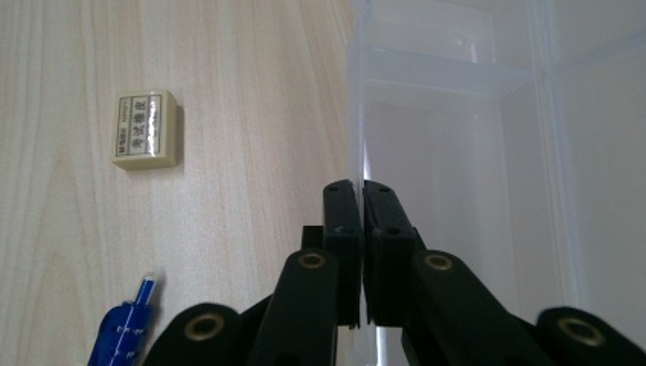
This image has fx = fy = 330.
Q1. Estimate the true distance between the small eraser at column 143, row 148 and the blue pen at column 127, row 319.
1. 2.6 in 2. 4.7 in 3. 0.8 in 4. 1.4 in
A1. 1.

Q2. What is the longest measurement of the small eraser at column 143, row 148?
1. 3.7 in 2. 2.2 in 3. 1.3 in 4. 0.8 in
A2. 3.

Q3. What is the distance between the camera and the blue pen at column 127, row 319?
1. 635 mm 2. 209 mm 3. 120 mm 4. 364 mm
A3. 3.

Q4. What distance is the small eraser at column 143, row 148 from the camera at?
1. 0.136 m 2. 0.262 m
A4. 1.

